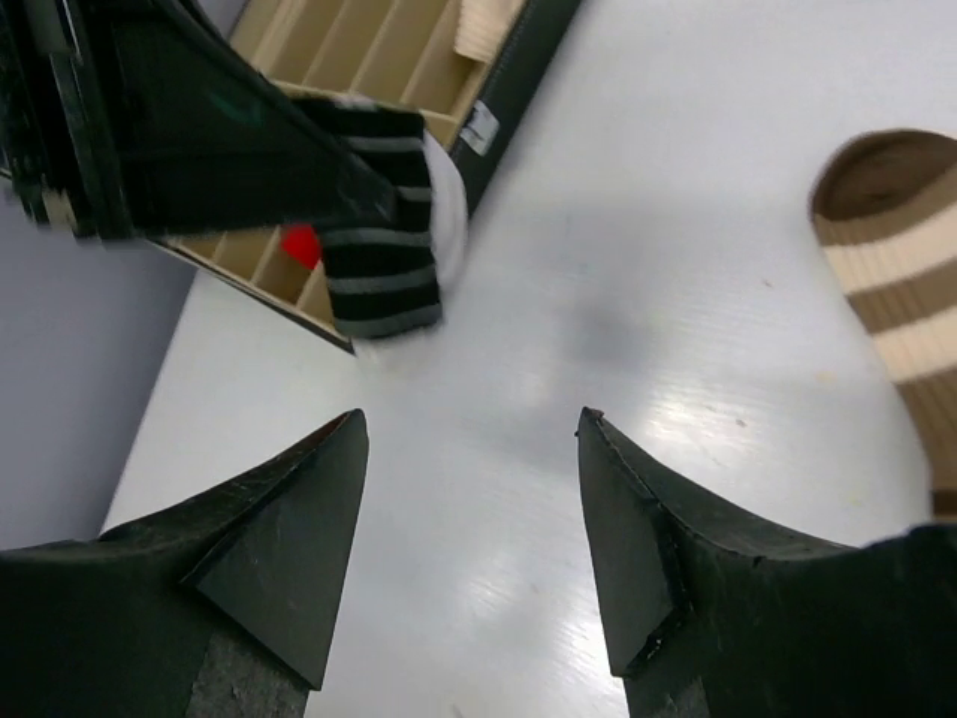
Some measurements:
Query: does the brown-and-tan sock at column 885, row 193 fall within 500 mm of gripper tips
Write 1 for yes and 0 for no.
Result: 1
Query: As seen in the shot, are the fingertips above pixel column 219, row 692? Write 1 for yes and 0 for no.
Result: 1
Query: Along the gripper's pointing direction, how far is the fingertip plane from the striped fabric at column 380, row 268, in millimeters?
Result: 75 mm
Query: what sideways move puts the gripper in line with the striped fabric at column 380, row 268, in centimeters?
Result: Left 3.4 cm
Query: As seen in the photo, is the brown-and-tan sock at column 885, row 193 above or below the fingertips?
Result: Above
